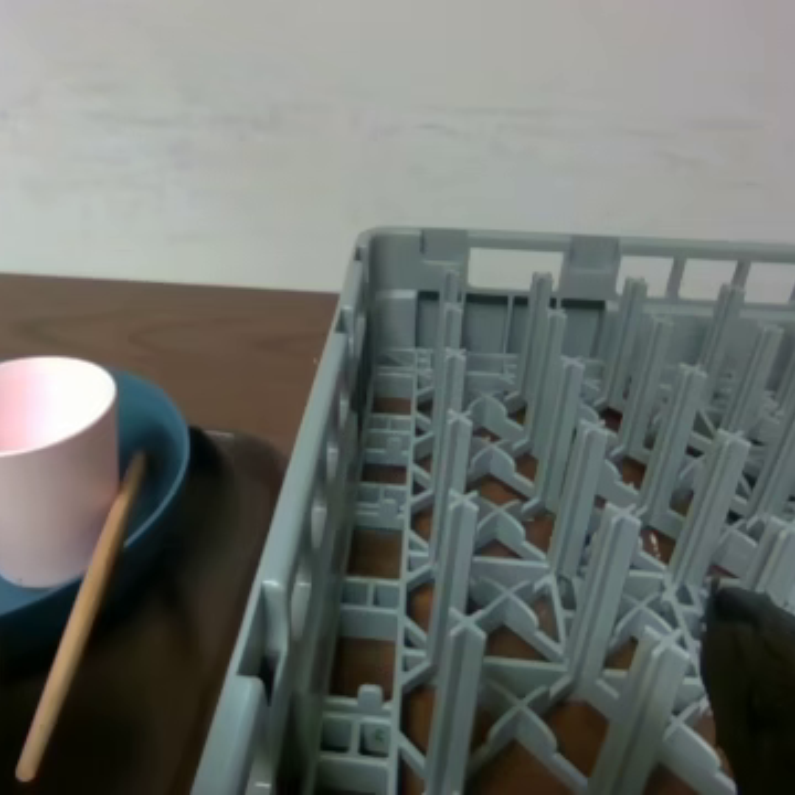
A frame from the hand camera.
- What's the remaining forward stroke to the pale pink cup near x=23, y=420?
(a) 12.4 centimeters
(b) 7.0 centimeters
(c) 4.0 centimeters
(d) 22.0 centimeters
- (d) 22.0 centimeters
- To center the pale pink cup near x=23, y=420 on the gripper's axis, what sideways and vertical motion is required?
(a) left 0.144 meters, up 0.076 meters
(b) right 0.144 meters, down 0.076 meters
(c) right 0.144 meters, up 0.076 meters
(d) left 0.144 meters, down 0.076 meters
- (d) left 0.144 meters, down 0.076 meters
